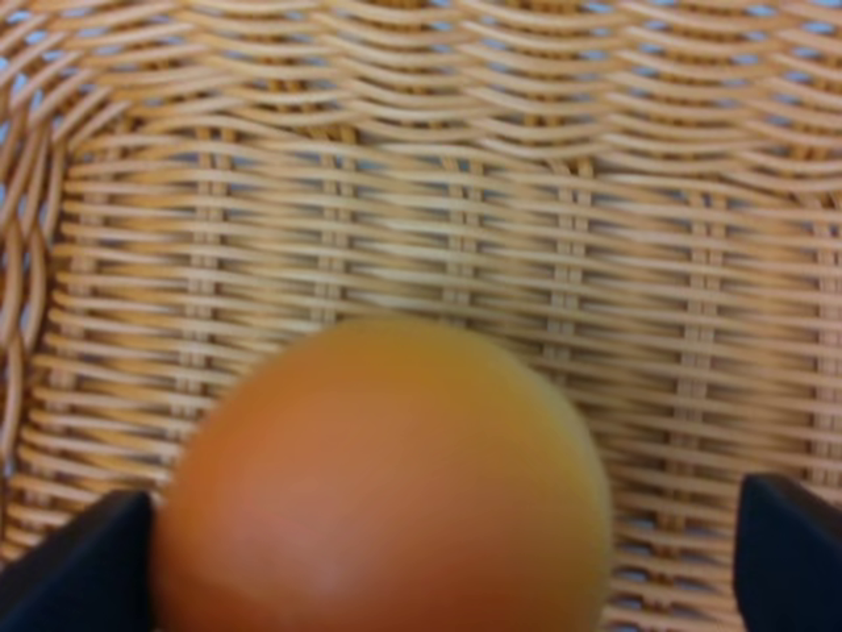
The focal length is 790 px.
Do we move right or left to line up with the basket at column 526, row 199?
right
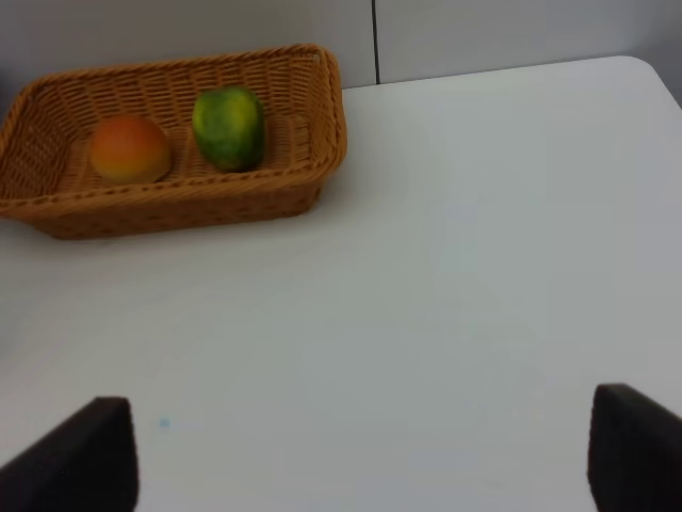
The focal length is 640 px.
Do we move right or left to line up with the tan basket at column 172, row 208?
left
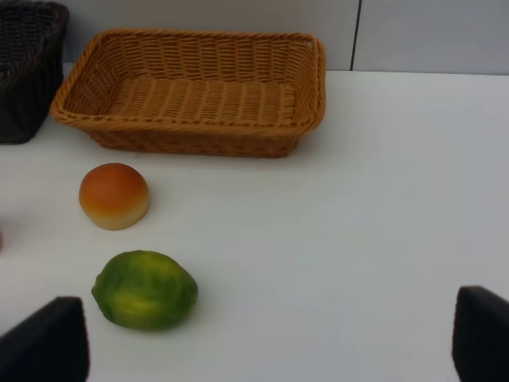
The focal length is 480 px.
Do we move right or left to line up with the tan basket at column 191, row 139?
left
